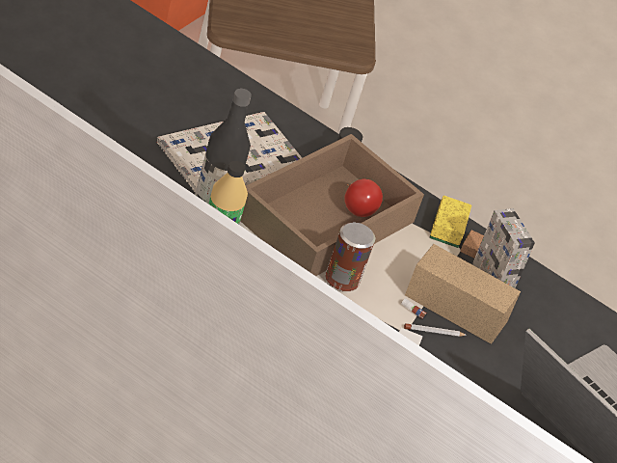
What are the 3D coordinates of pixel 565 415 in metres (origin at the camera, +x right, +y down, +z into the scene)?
(0.448, 0.320, 3.260)

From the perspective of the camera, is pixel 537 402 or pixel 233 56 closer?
pixel 537 402

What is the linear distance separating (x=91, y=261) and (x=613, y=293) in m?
2.32

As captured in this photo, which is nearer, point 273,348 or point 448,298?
point 273,348

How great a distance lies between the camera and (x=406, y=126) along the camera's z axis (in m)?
5.40

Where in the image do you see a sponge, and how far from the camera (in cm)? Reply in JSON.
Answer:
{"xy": [450, 221], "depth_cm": 360.2}

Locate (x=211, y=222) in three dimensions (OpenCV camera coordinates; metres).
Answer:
(-0.149, -0.014, 2.879)

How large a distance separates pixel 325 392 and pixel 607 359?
0.77 m

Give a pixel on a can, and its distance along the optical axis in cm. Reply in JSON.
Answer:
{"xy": [350, 257], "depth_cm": 338.6}

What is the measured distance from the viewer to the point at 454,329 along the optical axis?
3449 millimetres

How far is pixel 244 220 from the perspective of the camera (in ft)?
11.53

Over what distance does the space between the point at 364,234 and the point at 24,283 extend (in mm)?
620

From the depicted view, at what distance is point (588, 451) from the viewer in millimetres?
3271

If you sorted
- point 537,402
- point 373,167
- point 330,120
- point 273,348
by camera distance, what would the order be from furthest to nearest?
1. point 330,120
2. point 373,167
3. point 537,402
4. point 273,348

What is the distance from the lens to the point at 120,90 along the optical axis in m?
3.72

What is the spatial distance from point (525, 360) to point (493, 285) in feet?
0.71

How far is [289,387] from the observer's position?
2.96 metres

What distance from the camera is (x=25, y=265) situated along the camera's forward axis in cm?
320.1

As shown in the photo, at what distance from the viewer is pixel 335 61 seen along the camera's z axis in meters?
4.77
